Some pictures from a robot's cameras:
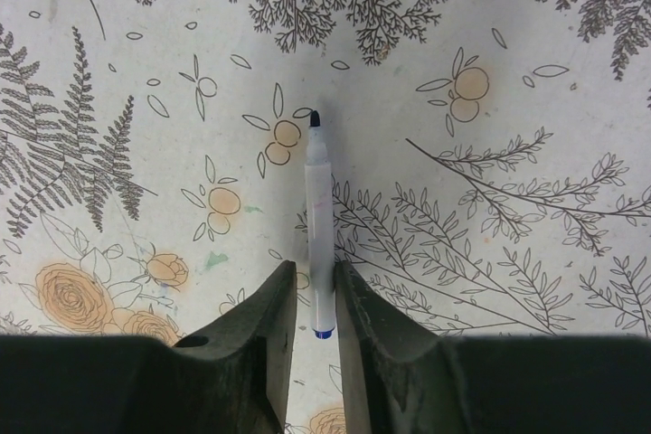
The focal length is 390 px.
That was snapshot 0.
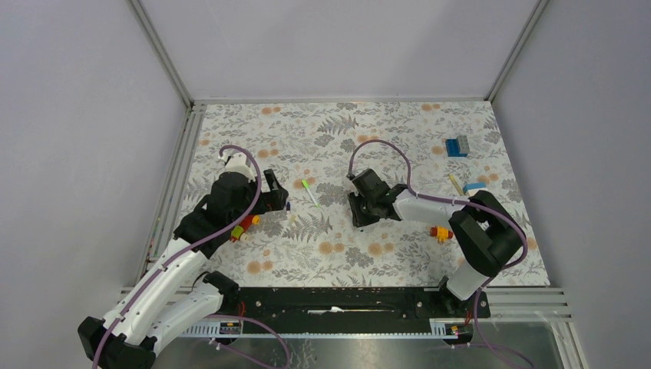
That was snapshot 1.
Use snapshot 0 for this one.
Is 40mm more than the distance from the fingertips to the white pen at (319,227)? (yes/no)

Yes.

